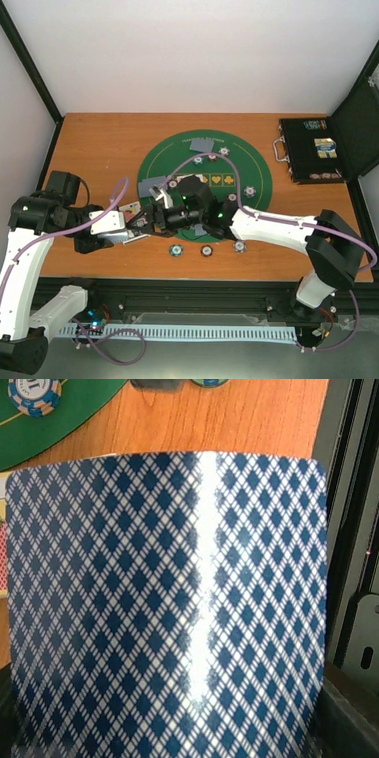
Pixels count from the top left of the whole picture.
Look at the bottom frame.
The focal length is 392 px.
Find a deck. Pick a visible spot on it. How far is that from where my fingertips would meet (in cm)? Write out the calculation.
Where the fingertips would meet: at (171, 671), depth ≈ 9.5 cm
Deck: at (168, 608), depth ≈ 5.9 cm
Forward = object depth - fingertip depth = 5.9 - 9.5 = -3.6 cm
Right of the fingertips ≈ -0.1 cm
Down from the fingertips ≈ -2.3 cm
Total distance = sqrt(forward^2 + right^2 + down^2) = sqrt((-3.6)^2 + (-0.1)^2 + (-2.3)^2) = 4.3 cm
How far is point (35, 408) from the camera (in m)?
0.298
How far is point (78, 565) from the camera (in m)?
0.064
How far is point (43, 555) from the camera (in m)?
0.068
